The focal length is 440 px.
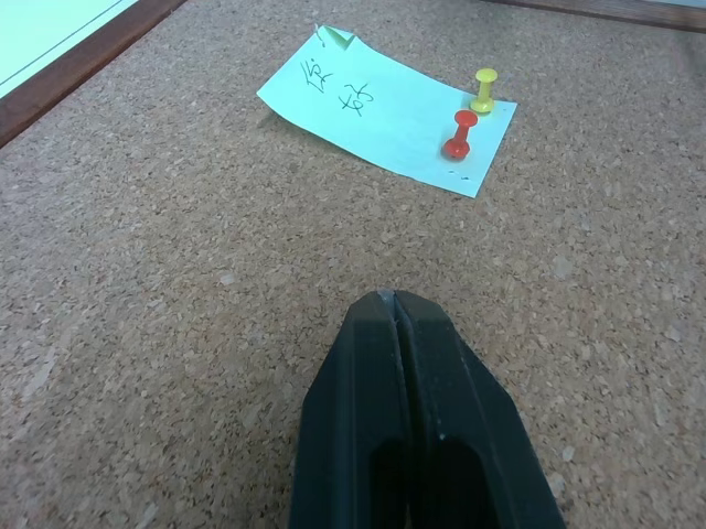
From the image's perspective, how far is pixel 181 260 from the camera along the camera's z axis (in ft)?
0.376

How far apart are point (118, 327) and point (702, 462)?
130mm

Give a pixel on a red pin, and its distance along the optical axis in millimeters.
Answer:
(459, 131), 130 millimeters

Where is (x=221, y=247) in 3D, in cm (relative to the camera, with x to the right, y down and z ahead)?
(-3.5, -0.6, 11.7)

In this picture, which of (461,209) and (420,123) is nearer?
(461,209)

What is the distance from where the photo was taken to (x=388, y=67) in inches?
6.43

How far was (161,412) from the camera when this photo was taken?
0.304ft

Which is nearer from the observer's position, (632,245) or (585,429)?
(585,429)

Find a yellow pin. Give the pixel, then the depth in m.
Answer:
[484,89], 0.143 m

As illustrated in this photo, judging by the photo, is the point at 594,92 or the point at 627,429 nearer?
the point at 627,429

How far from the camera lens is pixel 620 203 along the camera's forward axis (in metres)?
0.126

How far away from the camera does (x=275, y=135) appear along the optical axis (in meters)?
0.144

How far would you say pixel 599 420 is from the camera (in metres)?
0.091

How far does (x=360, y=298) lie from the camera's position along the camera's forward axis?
108 mm

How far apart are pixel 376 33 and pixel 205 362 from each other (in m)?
0.154

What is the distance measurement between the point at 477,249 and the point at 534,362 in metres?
0.033

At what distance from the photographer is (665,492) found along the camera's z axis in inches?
3.27

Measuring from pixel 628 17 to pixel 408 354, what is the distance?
202 mm

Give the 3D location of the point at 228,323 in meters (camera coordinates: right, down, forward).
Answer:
(-0.029, 0.013, 0.104)

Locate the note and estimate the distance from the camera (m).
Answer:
(380,111), 0.151 m
